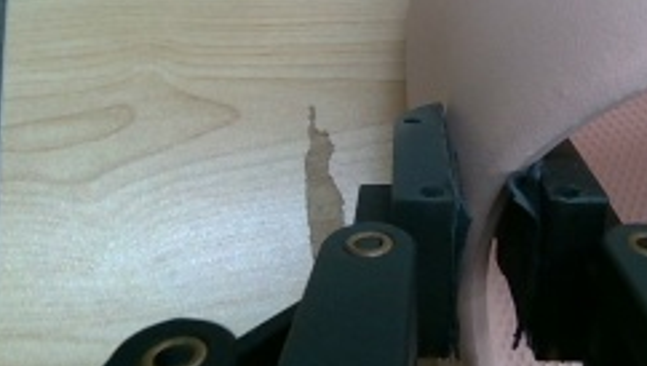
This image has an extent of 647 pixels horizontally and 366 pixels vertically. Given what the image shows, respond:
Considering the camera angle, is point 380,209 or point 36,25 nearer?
point 380,209

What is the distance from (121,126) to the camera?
15.3cm

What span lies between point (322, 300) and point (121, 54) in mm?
116

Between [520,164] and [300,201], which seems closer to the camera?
[520,164]

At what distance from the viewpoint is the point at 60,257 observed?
14.3cm

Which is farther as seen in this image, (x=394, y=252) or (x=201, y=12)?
(x=201, y=12)

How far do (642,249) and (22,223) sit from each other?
13.3 cm

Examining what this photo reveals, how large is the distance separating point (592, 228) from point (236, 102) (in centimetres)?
10.5

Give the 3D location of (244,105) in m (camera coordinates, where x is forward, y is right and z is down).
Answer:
(0.156, -0.020, -0.021)

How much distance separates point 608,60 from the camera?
0.072 m

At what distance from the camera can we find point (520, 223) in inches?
3.21

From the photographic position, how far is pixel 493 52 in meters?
0.088

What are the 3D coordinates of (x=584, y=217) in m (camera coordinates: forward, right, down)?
(0.073, 0.035, 0.005)

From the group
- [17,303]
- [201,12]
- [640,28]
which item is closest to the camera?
[640,28]

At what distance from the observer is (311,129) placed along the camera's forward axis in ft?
0.510

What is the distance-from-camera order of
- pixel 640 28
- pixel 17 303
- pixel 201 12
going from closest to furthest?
pixel 640 28 → pixel 17 303 → pixel 201 12

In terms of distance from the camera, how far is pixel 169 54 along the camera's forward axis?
160 mm

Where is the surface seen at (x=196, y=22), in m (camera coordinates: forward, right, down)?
(0.163, -0.034, -0.044)

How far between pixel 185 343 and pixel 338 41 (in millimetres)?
115

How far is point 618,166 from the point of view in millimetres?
146

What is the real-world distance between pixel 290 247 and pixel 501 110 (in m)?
0.076

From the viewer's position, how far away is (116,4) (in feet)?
0.535

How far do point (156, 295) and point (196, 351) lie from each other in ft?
0.267
